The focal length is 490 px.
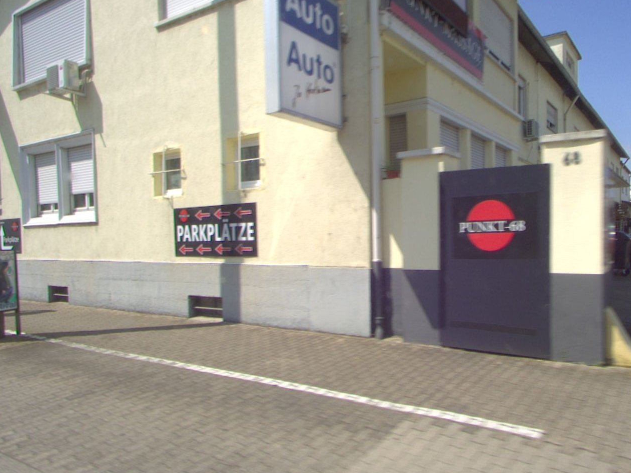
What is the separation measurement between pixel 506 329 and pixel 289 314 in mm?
3195

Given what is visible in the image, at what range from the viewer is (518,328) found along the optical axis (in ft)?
16.8

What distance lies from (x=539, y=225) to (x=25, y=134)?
466 inches

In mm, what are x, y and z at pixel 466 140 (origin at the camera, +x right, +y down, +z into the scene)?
(2896, -1774, 9208)

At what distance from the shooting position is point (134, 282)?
31.7 ft

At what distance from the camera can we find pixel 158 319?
8.69 meters

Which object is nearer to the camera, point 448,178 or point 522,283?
point 522,283

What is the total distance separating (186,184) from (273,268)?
95.5 inches

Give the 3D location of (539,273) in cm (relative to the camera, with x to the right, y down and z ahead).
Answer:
(238, 38, 499)

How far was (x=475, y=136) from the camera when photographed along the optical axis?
9848 mm

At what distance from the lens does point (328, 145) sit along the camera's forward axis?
22.4 ft

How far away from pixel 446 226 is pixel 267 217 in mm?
2948

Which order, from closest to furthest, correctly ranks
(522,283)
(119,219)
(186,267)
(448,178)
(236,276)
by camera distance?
(522,283), (448,178), (236,276), (186,267), (119,219)

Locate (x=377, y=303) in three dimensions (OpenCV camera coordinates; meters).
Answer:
(0.81, 0.84, 6.36)

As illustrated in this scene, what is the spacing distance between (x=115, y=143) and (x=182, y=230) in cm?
254

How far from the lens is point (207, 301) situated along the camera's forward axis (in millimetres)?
8663

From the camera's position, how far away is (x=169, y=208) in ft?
29.6

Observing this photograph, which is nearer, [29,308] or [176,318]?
[176,318]

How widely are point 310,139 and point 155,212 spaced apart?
372 cm

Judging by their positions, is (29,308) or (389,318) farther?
(29,308)

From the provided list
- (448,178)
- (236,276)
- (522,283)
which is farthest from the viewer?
(236,276)

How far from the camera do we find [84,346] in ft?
22.7

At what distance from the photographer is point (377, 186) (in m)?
6.39
